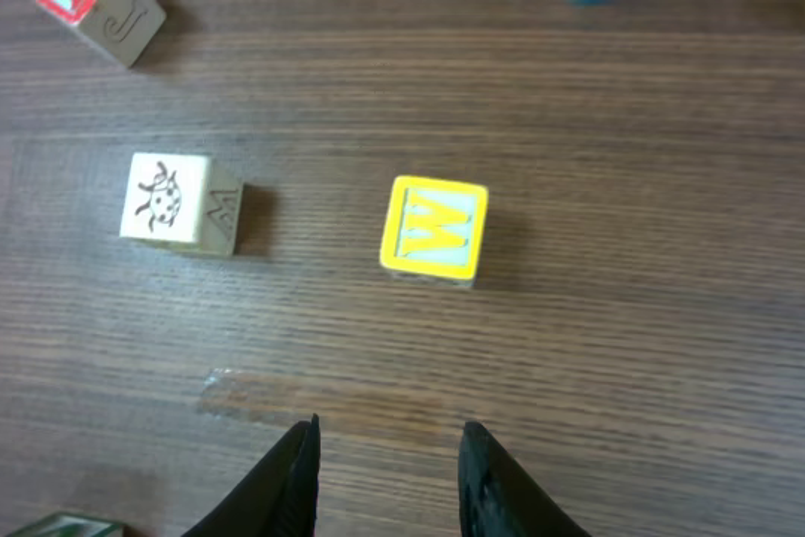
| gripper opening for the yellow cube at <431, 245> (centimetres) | 3.0 |
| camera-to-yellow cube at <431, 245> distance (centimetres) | 14.9 |
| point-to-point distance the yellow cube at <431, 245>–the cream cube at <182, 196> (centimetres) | 8.7 |
